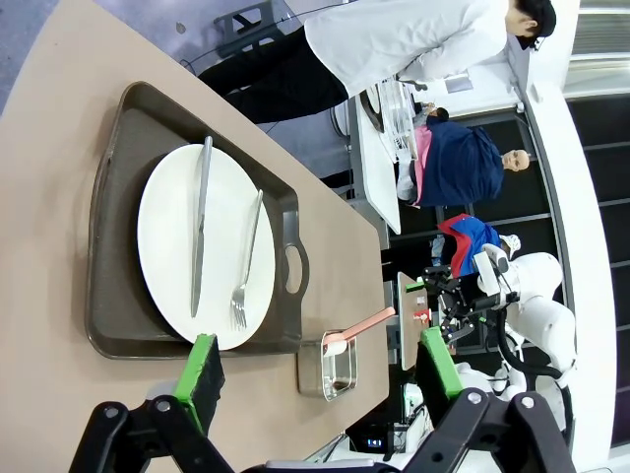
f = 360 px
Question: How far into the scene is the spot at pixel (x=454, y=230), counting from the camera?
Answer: 2955 millimetres

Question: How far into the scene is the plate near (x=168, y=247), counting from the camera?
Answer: 367 millimetres

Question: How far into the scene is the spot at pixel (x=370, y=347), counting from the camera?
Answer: 1015 millimetres

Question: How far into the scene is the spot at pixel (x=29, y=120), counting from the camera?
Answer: 232 millimetres

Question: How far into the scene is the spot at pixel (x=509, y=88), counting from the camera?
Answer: 4516 millimetres

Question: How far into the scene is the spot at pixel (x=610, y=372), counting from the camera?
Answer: 3206 millimetres

